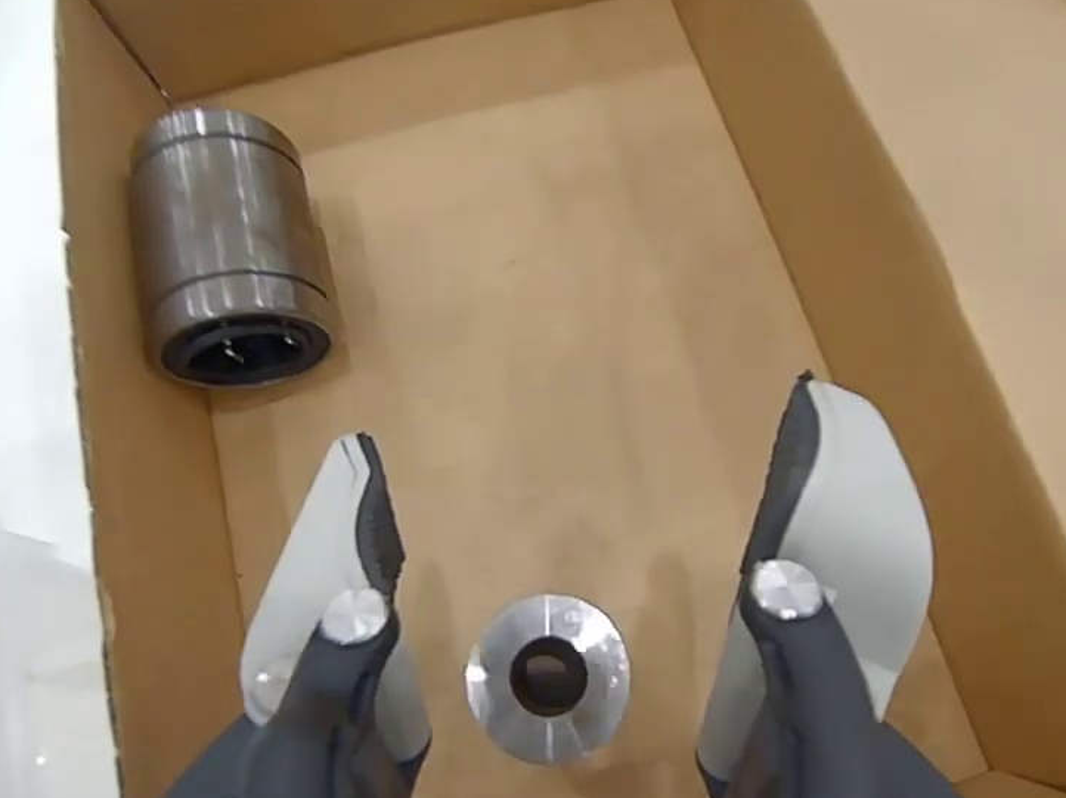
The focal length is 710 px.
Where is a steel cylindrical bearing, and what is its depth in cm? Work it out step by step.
Pixel: (231, 252)
Edges: (213, 108), (248, 385)
Size in the image = sqrt((248 - 213)^2 + (385 - 108)^2) = 279 px
Actual size ≈ 8.3 cm
Depth = focal length * actual size / size in the image = 710 * 8.3 / 279 = 21.1 cm
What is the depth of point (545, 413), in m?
0.234
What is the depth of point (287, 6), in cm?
24.6
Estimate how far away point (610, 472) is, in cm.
22.8
